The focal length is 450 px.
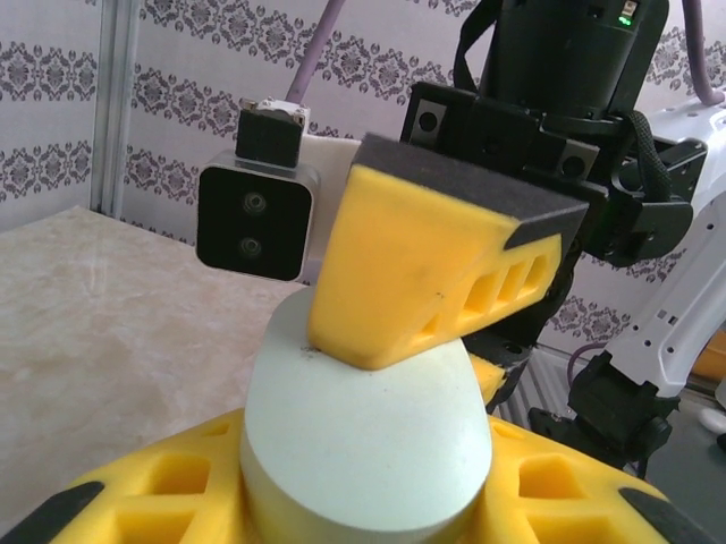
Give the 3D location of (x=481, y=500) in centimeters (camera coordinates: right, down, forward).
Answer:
(1.8, 3.1, 6.2)

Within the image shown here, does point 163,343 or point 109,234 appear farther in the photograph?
point 109,234

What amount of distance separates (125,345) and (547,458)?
490 mm

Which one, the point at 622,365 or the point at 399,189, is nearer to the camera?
the point at 399,189

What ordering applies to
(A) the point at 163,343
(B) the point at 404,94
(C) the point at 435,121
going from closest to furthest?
1. (C) the point at 435,121
2. (A) the point at 163,343
3. (B) the point at 404,94

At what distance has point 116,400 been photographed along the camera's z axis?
1.330ft

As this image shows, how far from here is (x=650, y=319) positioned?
16.61 inches

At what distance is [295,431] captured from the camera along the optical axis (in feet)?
0.21

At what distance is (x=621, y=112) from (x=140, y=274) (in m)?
0.58

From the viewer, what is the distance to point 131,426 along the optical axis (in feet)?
1.26

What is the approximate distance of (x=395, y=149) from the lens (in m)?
0.09

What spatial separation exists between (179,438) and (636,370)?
0.46 meters

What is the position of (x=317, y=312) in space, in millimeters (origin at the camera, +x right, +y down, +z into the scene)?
(-7, 6, 78)

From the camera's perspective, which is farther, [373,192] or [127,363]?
[127,363]

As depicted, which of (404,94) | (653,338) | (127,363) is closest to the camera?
(653,338)

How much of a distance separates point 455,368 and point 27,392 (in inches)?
17.24

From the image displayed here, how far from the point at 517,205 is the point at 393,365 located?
0.04 meters

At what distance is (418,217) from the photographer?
0.08 metres

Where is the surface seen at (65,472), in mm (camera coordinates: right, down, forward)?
(-219, 148, 333)

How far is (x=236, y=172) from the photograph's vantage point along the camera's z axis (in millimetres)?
150

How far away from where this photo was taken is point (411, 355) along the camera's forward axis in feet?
0.26

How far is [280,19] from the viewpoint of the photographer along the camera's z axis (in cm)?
65.3

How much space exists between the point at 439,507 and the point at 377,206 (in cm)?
4.7
